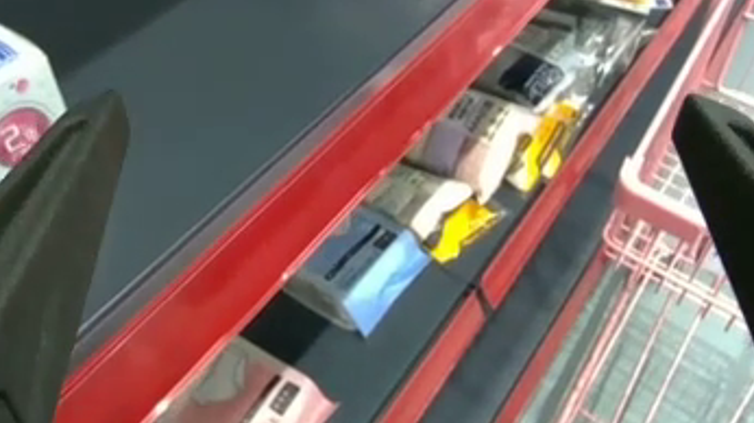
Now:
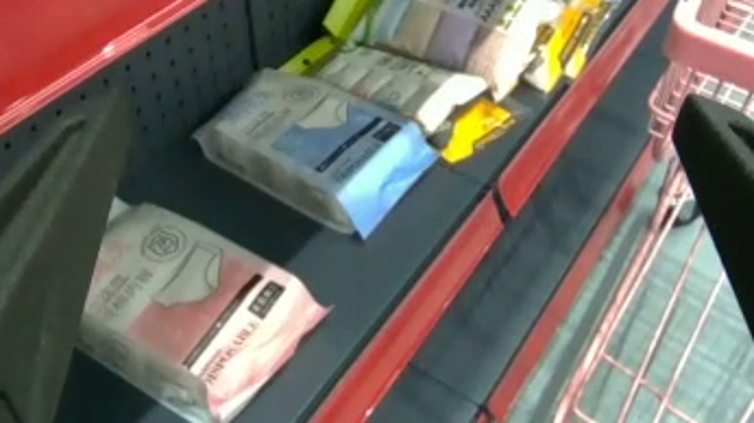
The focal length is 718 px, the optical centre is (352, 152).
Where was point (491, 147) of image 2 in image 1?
[476, 245]
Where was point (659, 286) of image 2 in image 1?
[634, 337]
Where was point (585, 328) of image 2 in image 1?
[566, 377]
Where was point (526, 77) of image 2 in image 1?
[507, 179]
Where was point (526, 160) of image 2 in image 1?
[506, 257]
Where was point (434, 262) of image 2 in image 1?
[425, 357]
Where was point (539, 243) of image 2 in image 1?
[524, 300]
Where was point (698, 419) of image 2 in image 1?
out of view
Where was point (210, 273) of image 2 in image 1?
[237, 375]
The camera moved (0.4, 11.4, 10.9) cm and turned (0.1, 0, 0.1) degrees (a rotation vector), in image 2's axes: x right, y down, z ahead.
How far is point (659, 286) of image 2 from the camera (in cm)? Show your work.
Same point in image 1: (634, 337)
Lens distortion: small
Without the rotation = (634, 337) rotated by (-0.1, 0, -0.1) degrees = (634, 338)
Parallax in y = 338 − 286 = 52 px
Pixels from centre = 338 − 152 = 186 px
Depth = (focal length × move down − pixels from centre × move ahead) / parallax = (718 × 11.4 − 186 × 10.9) / 52 = (8185.2 − 2027.4) / 52 = 6157.8 / 52 = 118.4 cm
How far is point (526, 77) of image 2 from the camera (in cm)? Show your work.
Same point in image 1: (507, 179)
Lens distortion: small
Without the rotation = (507, 179) rotated by (-0.1, 0, -0.1) degrees = (507, 180)
Parallax in y = 180 − 77 = 103 px
Pixels from centre = 180 − 152 = 28 px
Depth = (focal length × move down − pixels from centre × move ahead) / parallax = (718 × 11.4 − 28 × 10.9) / 103 = (8185.2 − 305.2) / 103 = 7880 / 103 = 76.5 cm
